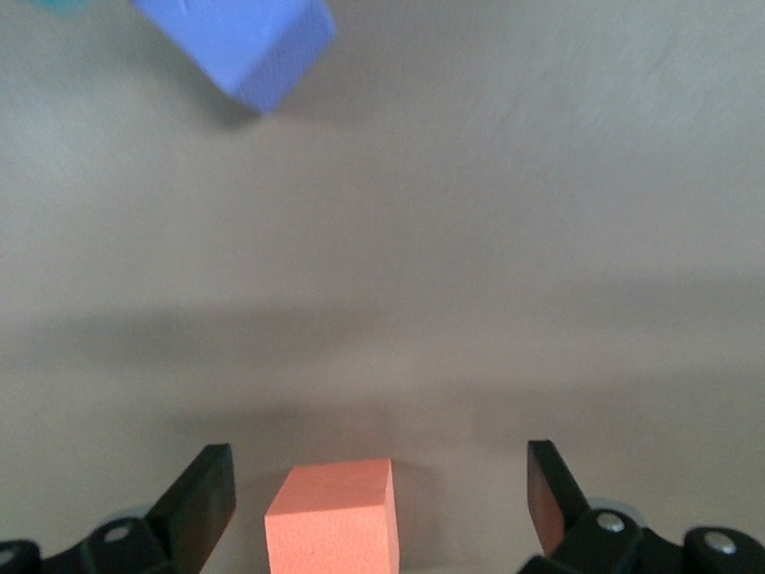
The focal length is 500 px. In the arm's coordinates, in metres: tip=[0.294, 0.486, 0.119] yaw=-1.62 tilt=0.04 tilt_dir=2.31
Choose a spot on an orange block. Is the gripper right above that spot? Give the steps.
Orange block: pixel (330, 516)
Spot straight below the gripper: (400, 339)
Error right in the image ≈ -0.027 m
Error up in the image ≈ -0.056 m
Image right, in the arm's axes = (cos(yaw), sin(yaw)) = (cos(-1.62), sin(-1.62)) = (-0.049, -0.999)
Image up, in the arm's axes = (-sin(yaw), cos(yaw)) = (0.999, -0.049)
Move = error right × image right + error up × image up = -0.027 × (-0.049, -0.999) + (-0.056) × (0.999, -0.049) = (-0.055, 0.030) m
Goal = tip + move = (0.294, 0.486) + (-0.055, 0.030) = (0.239, 0.516) m
Distance to move = √((-0.055)² + 0.030²) = 0.063 m
Lined up (within 0.02 m)? 0.063 ≥ 0.02, so no
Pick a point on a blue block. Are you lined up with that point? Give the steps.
Blue block: pixel (248, 16)
Spot straight below the gripper: (400, 339)
Error right in the image ≈ -0.055 m
Error up in the image ≈ 0.153 m
Image right, in the arm's axes = (cos(yaw), sin(yaw)) = (cos(-1.62), sin(-1.62)) = (-0.049, -0.999)
Image up, in the arm's axes = (-sin(yaw), cos(yaw)) = (0.999, -0.049)
Move = error right × image right + error up × image up = -0.055 × (-0.049, -0.999) + 0.153 × (0.999, -0.049) = (0.156, 0.047) m
Goal = tip + move = (0.294, 0.486) + (0.156, 0.047) = (0.450, 0.533) m
Distance to move = √(0.156² + 0.047²) = 0.163 m
Lined up (within 0.02 m)? 0.163 ≥ 0.02, so no
